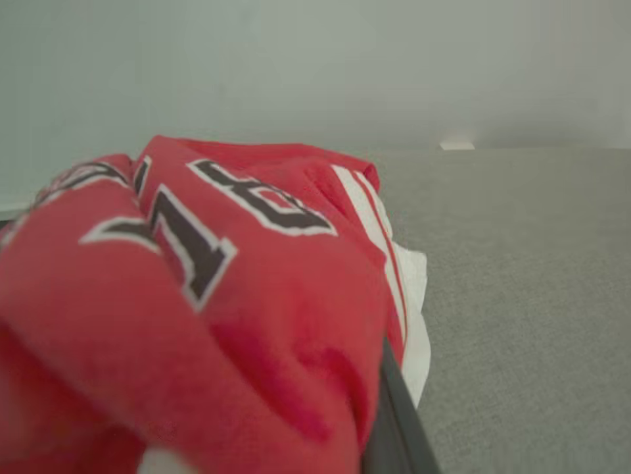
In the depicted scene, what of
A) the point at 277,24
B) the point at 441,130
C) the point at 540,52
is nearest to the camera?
the point at 277,24

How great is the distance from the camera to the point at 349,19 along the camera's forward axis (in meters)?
0.350

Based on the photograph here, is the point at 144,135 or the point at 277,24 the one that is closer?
the point at 277,24

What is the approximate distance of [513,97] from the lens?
0.444 m

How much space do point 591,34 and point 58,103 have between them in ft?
2.048

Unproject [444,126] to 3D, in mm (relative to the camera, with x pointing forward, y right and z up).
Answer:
(475, 191, 164)

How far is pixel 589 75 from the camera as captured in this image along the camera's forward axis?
417 millimetres

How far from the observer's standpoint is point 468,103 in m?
0.448

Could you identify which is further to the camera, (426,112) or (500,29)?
(426,112)

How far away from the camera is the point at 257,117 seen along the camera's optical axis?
1.398ft

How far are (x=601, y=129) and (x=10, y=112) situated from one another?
806 mm

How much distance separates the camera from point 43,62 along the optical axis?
34.1cm

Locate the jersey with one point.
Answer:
[186, 297]

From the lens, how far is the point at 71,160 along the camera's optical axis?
43.4cm

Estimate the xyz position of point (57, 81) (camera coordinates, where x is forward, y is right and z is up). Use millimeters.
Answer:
(358, -265, 159)

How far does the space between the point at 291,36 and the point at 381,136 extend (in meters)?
0.183

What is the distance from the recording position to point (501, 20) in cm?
36.1

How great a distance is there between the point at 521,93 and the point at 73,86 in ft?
1.800
